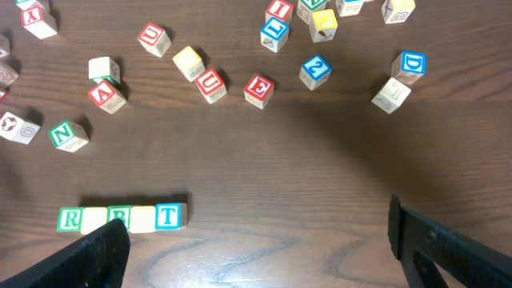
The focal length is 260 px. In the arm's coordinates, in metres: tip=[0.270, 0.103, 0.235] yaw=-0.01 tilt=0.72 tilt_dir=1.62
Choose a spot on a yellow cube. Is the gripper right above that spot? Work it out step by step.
Yellow cube: pixel (142, 213)
Going straight down, the gripper lands at: (264, 225)
Offset right in the picture ≈ -0.145 m
Offset up in the picture ≈ 0.015 m
Picture right, in the arm's axes = (cos(yaw), sin(yaw)) = (cos(-0.01), sin(-0.01)) = (1.000, -0.010)
Picture up, in the arm's axes = (-sin(yaw), cos(yaw)) = (0.010, 1.000)
Move = offset right × picture right + offset up × picture up = -0.145 × (1.000, -0.010) + 0.015 × (0.010, 1.000) = (-0.145, 0.016) m
Target = tip + move = (0.270, 0.103) + (-0.145, 0.016) = (0.125, 0.119) m
Length of the move = √((-0.145)² + 0.016²) = 0.146 m
Lined up (within 0.02 m)? 0.146 ≥ 0.02, so no
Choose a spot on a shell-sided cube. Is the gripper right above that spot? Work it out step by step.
Shell-sided cube: pixel (394, 93)
Going straight down, the gripper lands at: (264, 225)
Offset right in the picture ≈ 0.167 m
Offset up in the picture ≈ 0.164 m
Picture right, in the arm's axes = (cos(yaw), sin(yaw)) = (cos(-0.01), sin(-0.01)) = (1.000, -0.010)
Picture up, in the arm's axes = (-sin(yaw), cos(yaw)) = (0.010, 1.000)
Move = offset right × picture right + offset up × picture up = 0.167 × (1.000, -0.010) + 0.164 × (0.010, 1.000) = (0.169, 0.162) m
Target = tip + move = (0.270, 0.103) + (0.169, 0.162) = (0.439, 0.265) m
Length of the move = √(0.169² + 0.162²) = 0.234 m
Lined up (within 0.02 m)? 0.234 ≥ 0.02, so no
